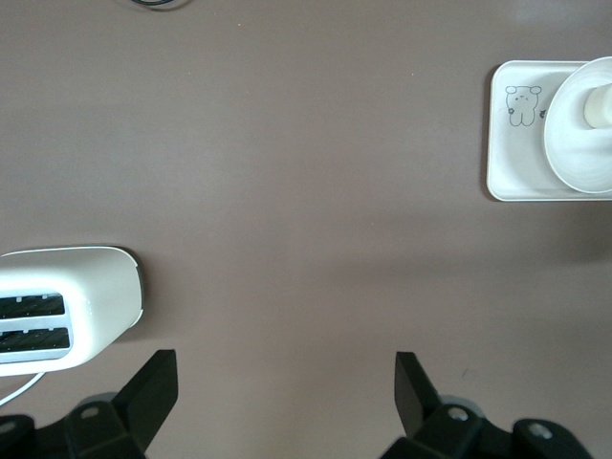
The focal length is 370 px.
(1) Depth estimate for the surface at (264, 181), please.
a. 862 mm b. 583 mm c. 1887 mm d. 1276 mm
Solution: b.
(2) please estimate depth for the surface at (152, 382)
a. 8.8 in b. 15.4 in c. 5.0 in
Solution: c.
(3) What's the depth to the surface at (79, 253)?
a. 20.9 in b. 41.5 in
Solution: a.
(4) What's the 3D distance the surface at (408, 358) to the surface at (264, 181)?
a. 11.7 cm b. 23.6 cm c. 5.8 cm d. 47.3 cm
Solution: d.
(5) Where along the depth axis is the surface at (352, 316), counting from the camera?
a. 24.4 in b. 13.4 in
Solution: a.
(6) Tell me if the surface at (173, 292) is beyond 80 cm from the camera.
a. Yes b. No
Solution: b.
